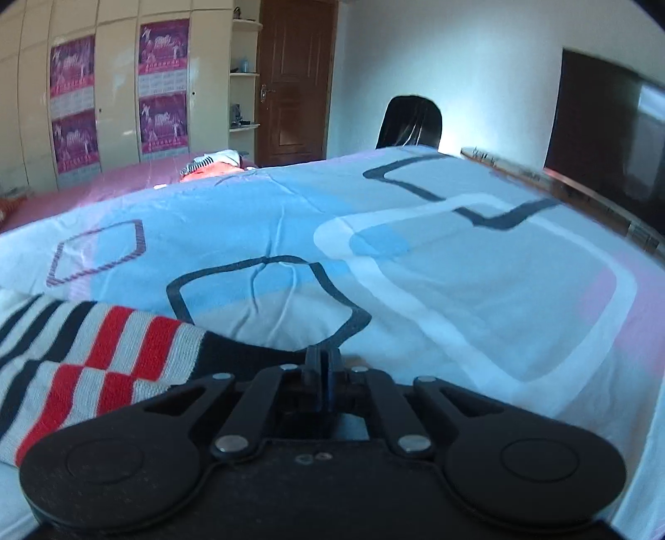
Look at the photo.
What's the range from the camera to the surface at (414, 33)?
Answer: 179.3 centimeters
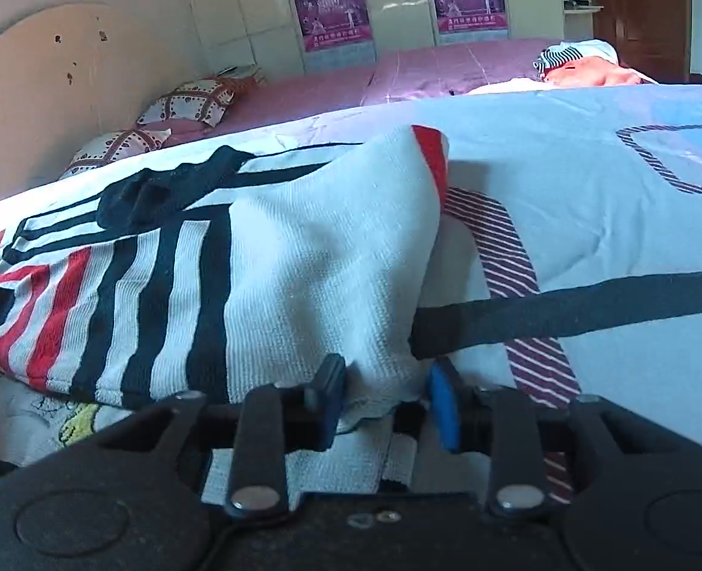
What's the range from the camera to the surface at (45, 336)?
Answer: 22.9 centimeters
